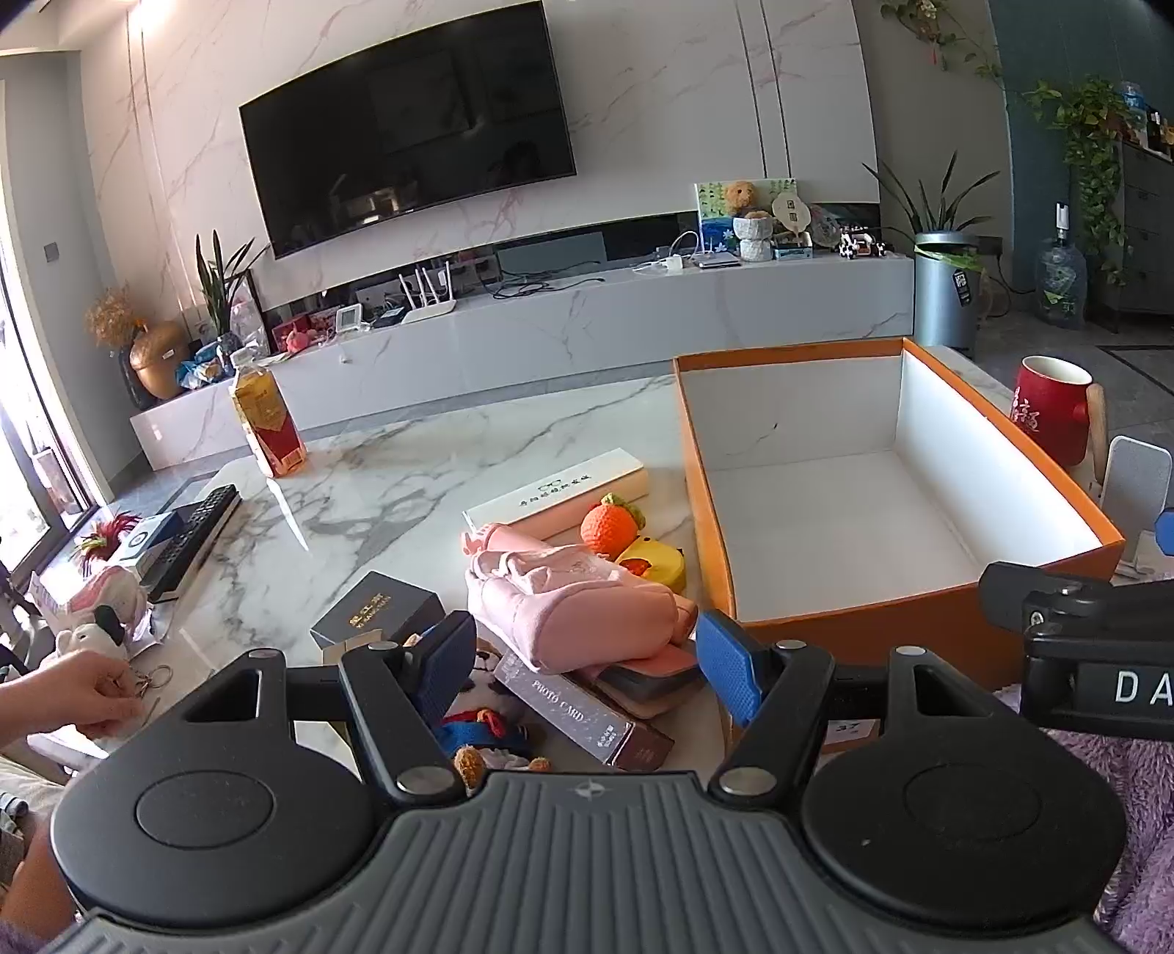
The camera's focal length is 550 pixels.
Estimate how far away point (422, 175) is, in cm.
166.0
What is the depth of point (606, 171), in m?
1.74
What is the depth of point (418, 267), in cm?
190.2
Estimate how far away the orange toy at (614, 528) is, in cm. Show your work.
Real size: about 3.9 cm
Edges: (593, 507), (630, 545)
Apparent size = sqrt((630 - 593)^2 + (545 - 507)^2) = 53 px
Depth = focal length * real size / apparent size = 550 * 3.9 / 53 = 40.5 cm
